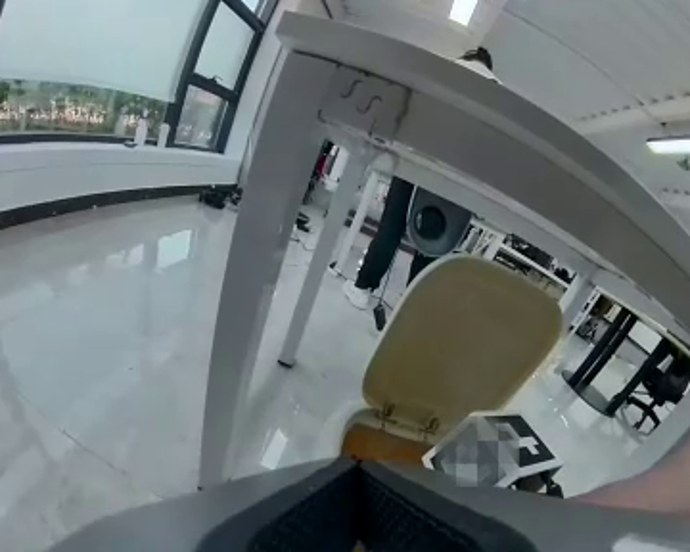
Prompt: What is the depth value of the point at (x=255, y=420) (m)? No need to be exact. Tell me briefly.
Response: It's roughly 0.7 meters from the lens.

Prompt: For this image, determine the depth of the point at (x=117, y=315). Give it in m. No need to be exact. Tell me briefly.
Response: About 0.8 meters from the camera.

Prompt: Camera-to-point at (x=340, y=328) range (m)? No need to be exact. Tell me briefly.
Response: It's about 1.3 meters away.

Prompt: Say how much deeper the point at (x=242, y=58) sits than the point at (x=181, y=169). Give it in m. No need to be exact. Tell me briefly.
Response: The point at (x=242, y=58) is farther by 0.4 meters.

Prompt: Let me know the depth of the point at (x=89, y=223). Give it in m. No need to be exact. Tell me briefly.
Response: 1.3 meters, roughly.

Prompt: distance camera the point at (x=462, y=129)
Give it in m. No need to be exact. Tell me briefly.
Response: It's 0.2 meters away.

Prompt: How far is the point at (x=89, y=223) from the point at (x=181, y=169) (m)? No need to be exact. Tell me briefly.
Response: Roughly 1.1 meters in a straight line.

